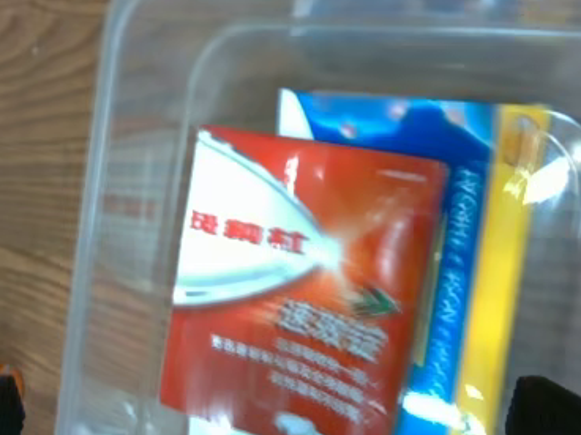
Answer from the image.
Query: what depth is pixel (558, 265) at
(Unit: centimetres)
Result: 17.7
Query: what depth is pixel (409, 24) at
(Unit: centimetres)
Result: 19.0
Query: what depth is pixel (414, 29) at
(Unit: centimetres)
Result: 19.0
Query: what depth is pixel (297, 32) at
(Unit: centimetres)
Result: 20.3
